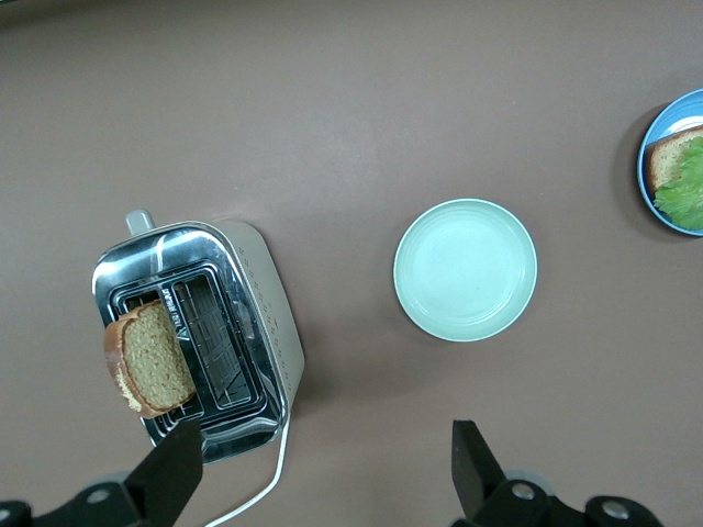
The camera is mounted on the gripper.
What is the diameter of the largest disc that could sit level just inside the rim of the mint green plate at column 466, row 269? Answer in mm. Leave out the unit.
185

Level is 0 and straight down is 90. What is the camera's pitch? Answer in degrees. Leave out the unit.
84

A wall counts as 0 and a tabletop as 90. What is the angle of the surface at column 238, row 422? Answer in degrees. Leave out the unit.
85

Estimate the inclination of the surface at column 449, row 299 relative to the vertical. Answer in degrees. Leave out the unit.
89

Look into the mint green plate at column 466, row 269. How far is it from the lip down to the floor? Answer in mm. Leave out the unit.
13

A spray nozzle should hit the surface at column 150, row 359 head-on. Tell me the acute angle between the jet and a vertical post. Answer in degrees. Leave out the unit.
79

